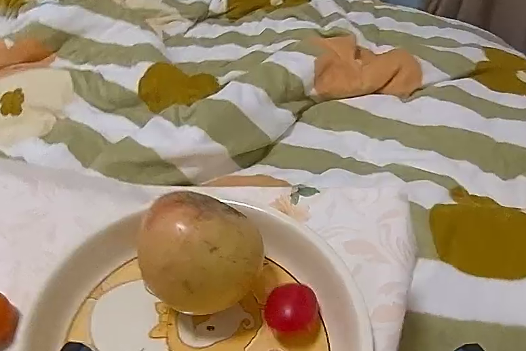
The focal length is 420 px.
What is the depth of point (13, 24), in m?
0.837
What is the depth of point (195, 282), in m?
0.203
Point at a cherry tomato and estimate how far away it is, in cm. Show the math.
Pixel: (293, 305)
Endpoints: (264, 309), (318, 309)
Size in pixels = 318 − 264 = 54 px
Real size ≈ 3.0 cm
Distance = focal length × real size ÷ size in pixels = 420 × 3.0 ÷ 54 = 23.3 cm
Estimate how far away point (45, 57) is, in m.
0.833
